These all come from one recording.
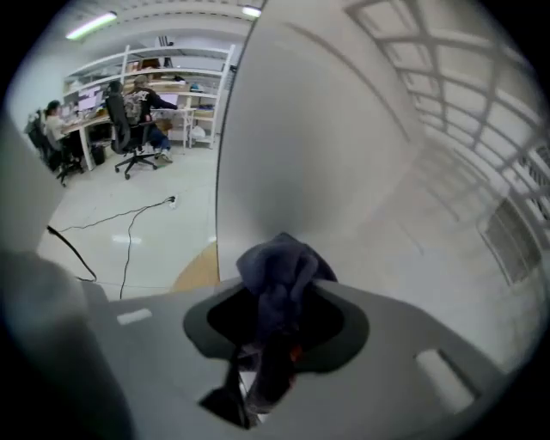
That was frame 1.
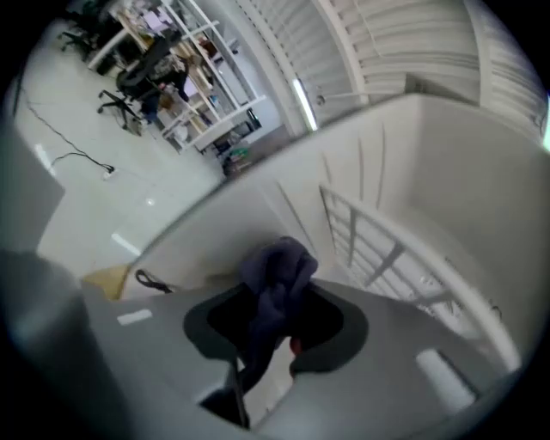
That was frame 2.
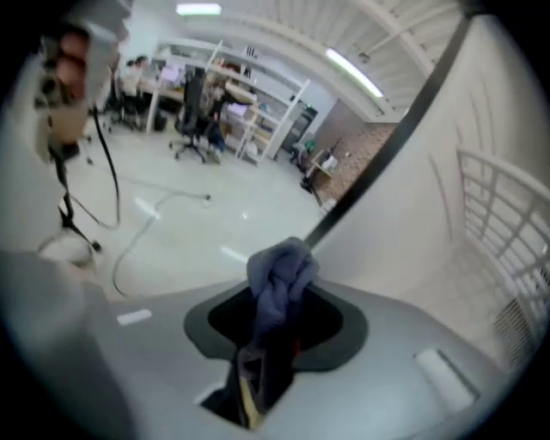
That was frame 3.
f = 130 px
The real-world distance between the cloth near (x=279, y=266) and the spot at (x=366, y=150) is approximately 326.9cm.
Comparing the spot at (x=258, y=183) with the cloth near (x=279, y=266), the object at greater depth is the spot at (x=258, y=183).
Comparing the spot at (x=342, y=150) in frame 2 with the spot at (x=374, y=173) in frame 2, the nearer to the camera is the spot at (x=342, y=150) in frame 2.
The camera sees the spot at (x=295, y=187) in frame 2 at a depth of 9.3cm.
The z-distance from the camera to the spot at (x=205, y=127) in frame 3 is 148.9cm.
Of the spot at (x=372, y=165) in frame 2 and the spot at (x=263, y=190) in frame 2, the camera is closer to the spot at (x=263, y=190) in frame 2.
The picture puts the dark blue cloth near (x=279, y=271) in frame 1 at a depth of 8.4cm.
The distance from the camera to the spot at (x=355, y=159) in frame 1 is 8.6cm.
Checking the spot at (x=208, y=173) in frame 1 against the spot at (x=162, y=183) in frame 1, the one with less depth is the spot at (x=162, y=183) in frame 1.
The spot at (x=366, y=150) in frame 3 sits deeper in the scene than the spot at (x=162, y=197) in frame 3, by 129.4cm.
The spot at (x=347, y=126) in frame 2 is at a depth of 8.2cm.
